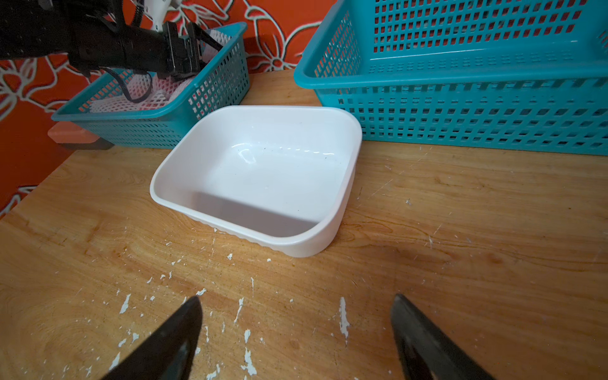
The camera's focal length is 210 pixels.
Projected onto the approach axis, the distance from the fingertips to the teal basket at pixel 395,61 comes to 0.372 m.
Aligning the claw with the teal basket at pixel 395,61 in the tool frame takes 0.173 m right and 0.103 m up.
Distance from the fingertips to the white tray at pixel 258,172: 0.244 m.
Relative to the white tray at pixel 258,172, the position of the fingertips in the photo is lower.
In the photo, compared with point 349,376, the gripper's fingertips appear higher.
